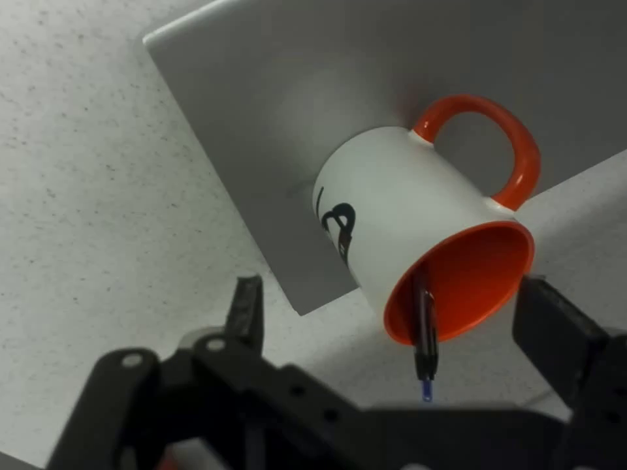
Can you tell how far the pen located at 426,326 is from the camera? 250 mm
How far into the scene is the cup located at 397,195, counting from the camera? 238 mm
What's the distance to the point at 460,81 from the camera position? 291 mm
Which of the point at 364,253 or the point at 620,392 is the shorter distance from the camera? the point at 620,392
the point at 125,70 vs the point at 58,224, which is further away the point at 58,224
